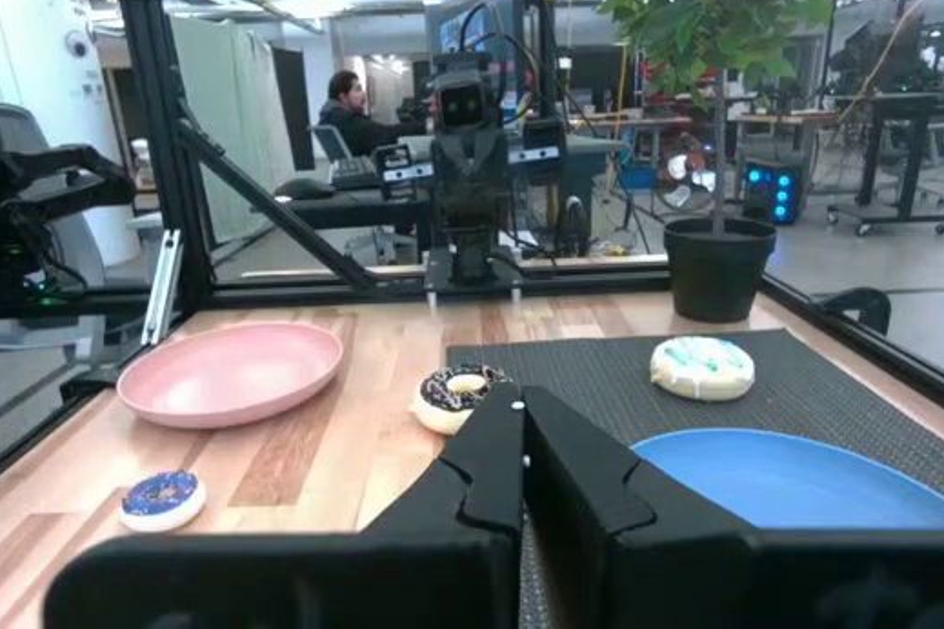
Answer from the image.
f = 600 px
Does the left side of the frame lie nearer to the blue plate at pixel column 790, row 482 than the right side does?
no

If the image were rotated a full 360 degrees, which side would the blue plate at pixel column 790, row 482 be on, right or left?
right

